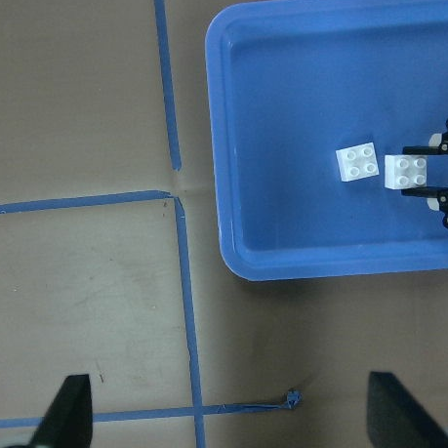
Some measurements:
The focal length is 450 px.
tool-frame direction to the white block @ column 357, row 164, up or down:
up
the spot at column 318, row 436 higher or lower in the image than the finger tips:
lower
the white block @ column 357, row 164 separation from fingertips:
335 mm
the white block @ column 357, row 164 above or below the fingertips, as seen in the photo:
above
